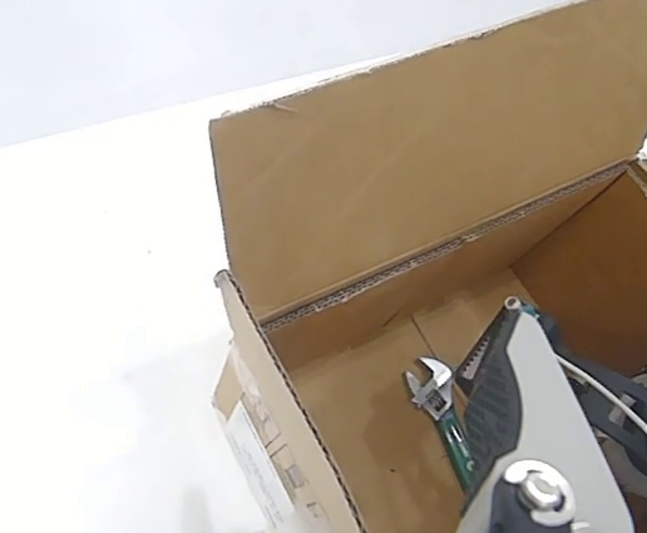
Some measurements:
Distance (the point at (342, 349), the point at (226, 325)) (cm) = 9.5
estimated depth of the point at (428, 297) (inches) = 19.2
